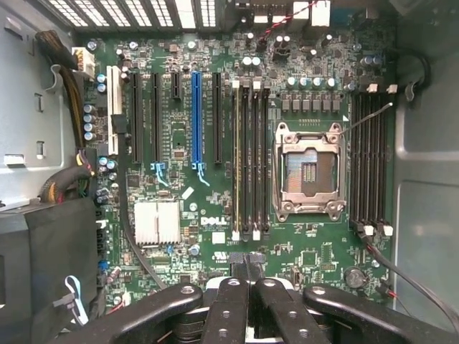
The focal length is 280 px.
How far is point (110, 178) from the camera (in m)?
0.29
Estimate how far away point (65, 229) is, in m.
0.22
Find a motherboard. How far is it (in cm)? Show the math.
Pixel: (247, 164)
Edge pixels: (98, 166), (391, 159)
Size in pixels = √((391 - 98)² + (166 - 159)²) = 293 px
True size ≈ 30.6 cm
Depth = focal length · true size / size in pixels = 280 · 30.6 / 293 = 29.2 cm
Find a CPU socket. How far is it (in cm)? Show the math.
Pixel: (308, 159)
Edge pixels: (309, 132), (309, 213)
Size in pixels = 213 - 132 = 81 px
True size ≈ 8.4 cm
Depth = focal length · true size / size in pixels = 280 · 8.4 / 81 = 29.0 cm
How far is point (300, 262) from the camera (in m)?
0.30
